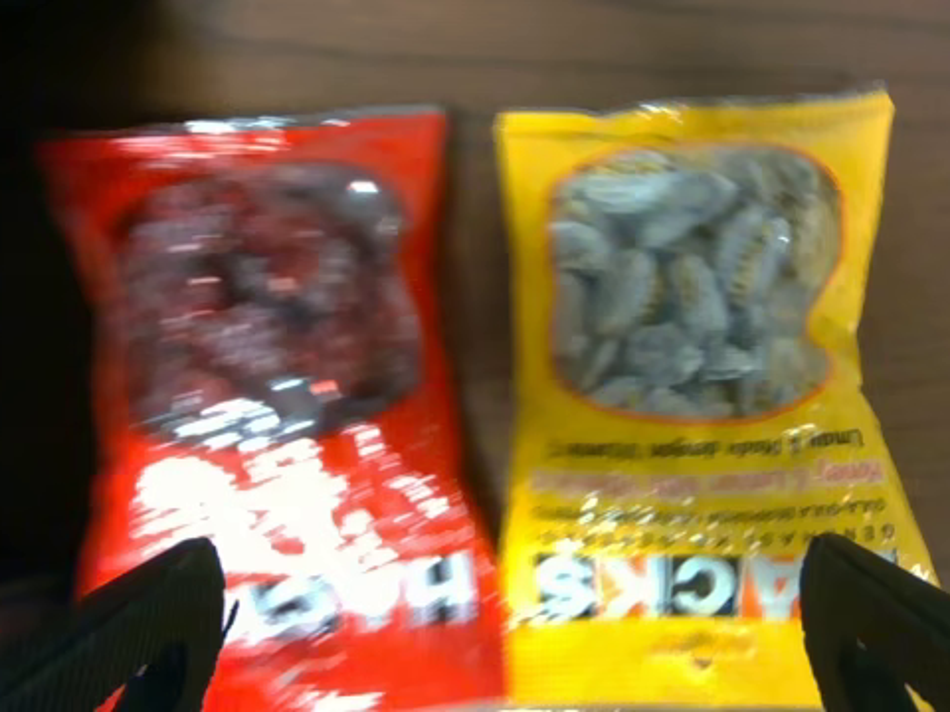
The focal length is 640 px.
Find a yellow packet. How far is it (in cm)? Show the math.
Pixel: (699, 455)
Endpoints: (519, 417), (861, 397)
Size in the image = √((861 - 519)² + (417 - 397)²) = 343 px
Real size ≈ 8.8 cm
Depth = focal length · real size / size in the image = 640 · 8.8 / 343 = 16.4 cm
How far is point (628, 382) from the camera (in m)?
0.165
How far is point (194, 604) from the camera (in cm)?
8.9
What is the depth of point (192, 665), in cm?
8.8
